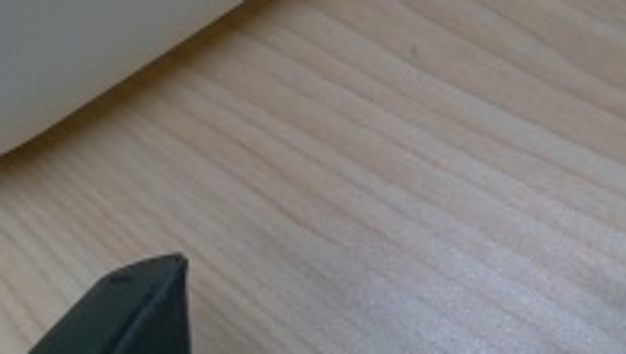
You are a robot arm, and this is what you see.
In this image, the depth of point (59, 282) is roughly 11.5 cm.
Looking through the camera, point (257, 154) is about 13.2 cm away.
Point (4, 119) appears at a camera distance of 11.8 cm.
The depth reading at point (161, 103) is 13.9 cm.
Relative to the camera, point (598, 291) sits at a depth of 11.5 cm.
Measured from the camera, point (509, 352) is 10.8 cm away.
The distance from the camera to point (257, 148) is 13.3 cm.
